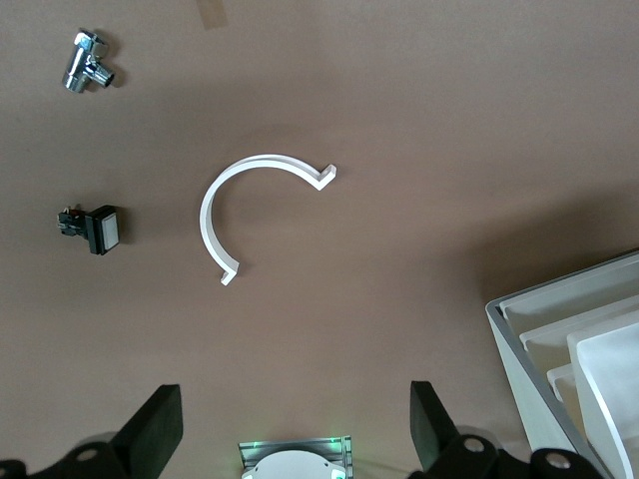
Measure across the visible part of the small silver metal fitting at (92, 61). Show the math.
Physical size: about 5.0 cm
Edges: (86, 86), (100, 37)
Size in the image = sqrt((100 - 86)^2 + (86 - 37)^2) = 51 px
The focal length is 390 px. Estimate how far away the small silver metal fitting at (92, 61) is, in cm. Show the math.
Depth = focal length * physical size / size in the image = 390 * 5.0 / 51 = 38.2 cm
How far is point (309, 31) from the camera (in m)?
0.37
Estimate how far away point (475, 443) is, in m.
0.10
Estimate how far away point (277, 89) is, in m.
0.39
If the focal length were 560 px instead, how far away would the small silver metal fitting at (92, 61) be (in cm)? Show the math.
Depth = focal length * physical size / size in the image = 560 * 5.0 / 51 = 54.9 cm
